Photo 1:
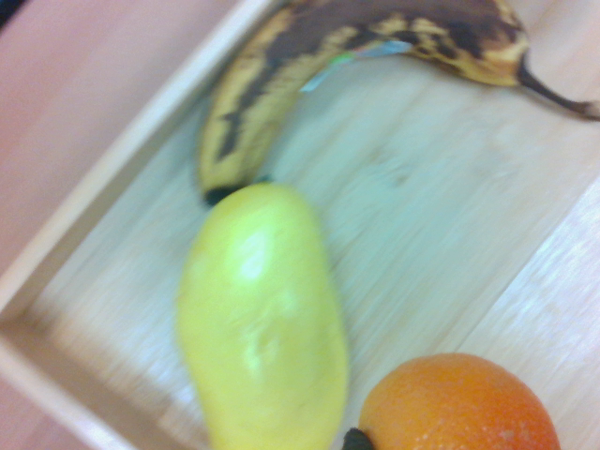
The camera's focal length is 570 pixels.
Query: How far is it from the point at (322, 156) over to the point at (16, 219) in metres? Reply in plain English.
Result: About 0.135 m, straight-line.
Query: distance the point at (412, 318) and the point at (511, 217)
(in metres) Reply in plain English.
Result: They're about 0.064 m apart.
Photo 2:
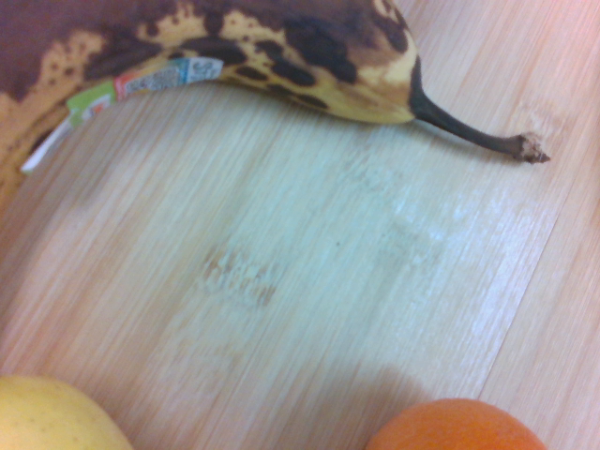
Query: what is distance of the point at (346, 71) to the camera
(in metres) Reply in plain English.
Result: I'd say 0.138 m.
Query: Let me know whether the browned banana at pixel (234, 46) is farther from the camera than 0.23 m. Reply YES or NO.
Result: NO.
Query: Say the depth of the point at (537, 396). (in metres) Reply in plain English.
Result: 0.177 m.
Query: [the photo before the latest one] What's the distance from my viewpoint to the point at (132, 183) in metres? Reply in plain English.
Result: About 0.248 m from the camera.
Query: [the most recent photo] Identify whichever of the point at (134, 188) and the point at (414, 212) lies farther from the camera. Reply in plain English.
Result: The more distant is the point at (414, 212).
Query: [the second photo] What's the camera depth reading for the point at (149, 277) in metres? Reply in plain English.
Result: It's 0.140 m away.
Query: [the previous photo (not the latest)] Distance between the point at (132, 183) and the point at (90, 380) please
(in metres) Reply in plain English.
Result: About 0.085 m, straight-line.
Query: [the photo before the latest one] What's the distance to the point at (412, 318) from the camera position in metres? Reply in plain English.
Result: The depth is 0.250 m.
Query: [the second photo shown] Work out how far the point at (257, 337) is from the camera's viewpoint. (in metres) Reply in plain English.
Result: Roughly 0.149 m.
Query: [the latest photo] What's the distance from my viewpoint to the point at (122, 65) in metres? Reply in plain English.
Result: Maybe 0.121 m.
